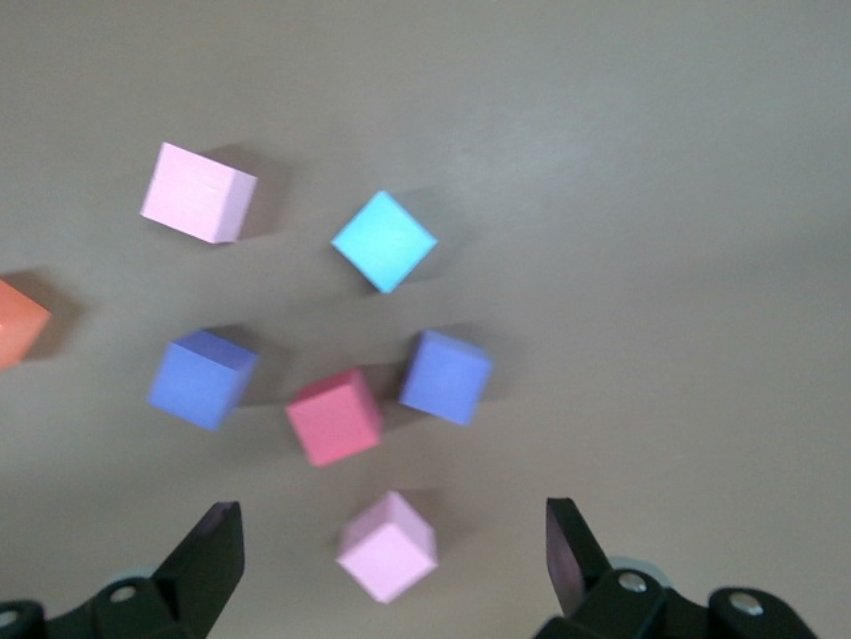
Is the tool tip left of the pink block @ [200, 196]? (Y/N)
N

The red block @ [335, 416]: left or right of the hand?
left

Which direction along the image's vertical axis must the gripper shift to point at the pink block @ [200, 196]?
up

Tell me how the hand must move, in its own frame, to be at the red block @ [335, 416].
6.7 cm to the left; 5.4 cm down; 27.7 cm forward

